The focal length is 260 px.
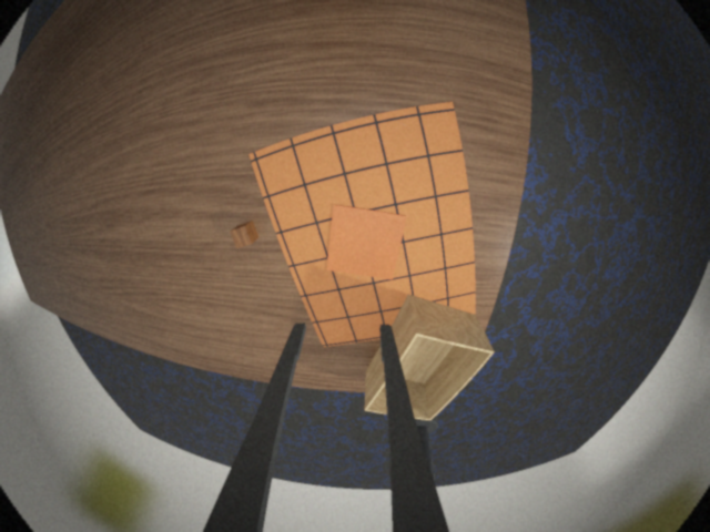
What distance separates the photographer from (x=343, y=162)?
28.5 centimetres

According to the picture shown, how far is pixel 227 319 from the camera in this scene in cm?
40.8

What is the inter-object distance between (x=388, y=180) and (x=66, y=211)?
72.5 cm

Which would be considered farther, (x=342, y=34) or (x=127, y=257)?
(x=127, y=257)

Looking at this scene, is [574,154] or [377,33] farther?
[574,154]

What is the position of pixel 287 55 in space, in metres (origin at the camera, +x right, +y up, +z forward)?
(-0.079, 0.246, 0.227)

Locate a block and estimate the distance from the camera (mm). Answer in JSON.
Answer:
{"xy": [244, 234], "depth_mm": 307}

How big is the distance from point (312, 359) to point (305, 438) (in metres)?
2.396

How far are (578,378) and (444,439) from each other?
1.492 meters

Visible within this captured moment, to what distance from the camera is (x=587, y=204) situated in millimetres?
1016

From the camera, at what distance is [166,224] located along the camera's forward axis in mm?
333

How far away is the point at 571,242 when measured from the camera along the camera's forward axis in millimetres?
1125

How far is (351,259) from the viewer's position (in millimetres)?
339

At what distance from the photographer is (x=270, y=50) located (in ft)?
0.731

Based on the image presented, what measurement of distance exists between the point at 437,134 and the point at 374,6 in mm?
181

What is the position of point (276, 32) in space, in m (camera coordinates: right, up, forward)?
(-0.094, 0.280, 0.211)

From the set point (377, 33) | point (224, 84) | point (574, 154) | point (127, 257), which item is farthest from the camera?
point (574, 154)

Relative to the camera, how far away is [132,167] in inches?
11.40

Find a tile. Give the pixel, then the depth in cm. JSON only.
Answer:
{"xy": [365, 242], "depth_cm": 32.6}

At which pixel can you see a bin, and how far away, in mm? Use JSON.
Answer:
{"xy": [430, 358], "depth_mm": 414}
